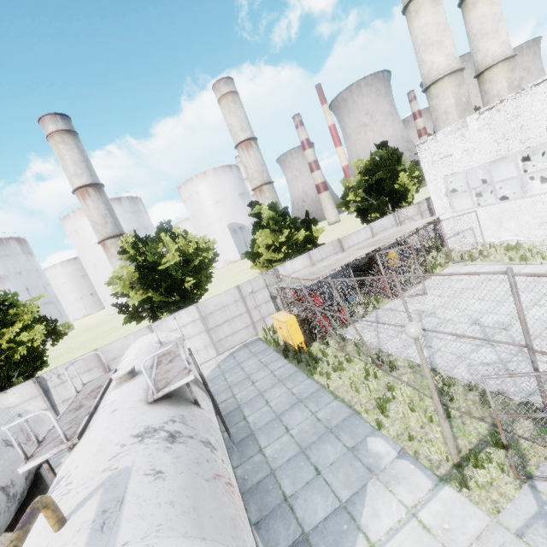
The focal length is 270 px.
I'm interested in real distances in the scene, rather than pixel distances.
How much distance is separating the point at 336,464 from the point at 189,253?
668 inches

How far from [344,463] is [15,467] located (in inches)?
384

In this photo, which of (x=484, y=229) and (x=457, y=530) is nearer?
(x=457, y=530)

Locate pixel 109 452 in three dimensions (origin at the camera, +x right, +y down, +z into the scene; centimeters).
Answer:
(-246, 269, 411)

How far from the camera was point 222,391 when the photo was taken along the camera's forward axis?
1314cm

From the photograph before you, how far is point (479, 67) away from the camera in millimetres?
24469

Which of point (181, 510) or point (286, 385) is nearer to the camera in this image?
point (181, 510)

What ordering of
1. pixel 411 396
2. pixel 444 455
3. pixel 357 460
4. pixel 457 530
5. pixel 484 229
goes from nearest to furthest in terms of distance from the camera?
pixel 457 530, pixel 444 455, pixel 357 460, pixel 411 396, pixel 484 229

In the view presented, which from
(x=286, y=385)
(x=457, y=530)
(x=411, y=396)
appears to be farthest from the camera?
(x=286, y=385)

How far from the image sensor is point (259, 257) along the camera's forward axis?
2123 centimetres

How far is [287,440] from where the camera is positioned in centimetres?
858

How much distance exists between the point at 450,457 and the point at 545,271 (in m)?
10.9

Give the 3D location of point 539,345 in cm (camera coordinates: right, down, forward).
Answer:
(808, 219, 830)

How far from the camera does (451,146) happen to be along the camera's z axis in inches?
667

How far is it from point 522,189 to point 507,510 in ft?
52.8

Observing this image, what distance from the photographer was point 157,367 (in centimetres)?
720

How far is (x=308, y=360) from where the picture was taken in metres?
12.8

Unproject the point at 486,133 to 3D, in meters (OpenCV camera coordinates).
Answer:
(11.78, -7.72, 15.11)

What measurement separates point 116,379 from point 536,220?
20.5m

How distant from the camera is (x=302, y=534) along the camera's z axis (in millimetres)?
5840

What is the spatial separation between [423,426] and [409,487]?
1.72 metres

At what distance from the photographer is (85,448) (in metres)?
4.53
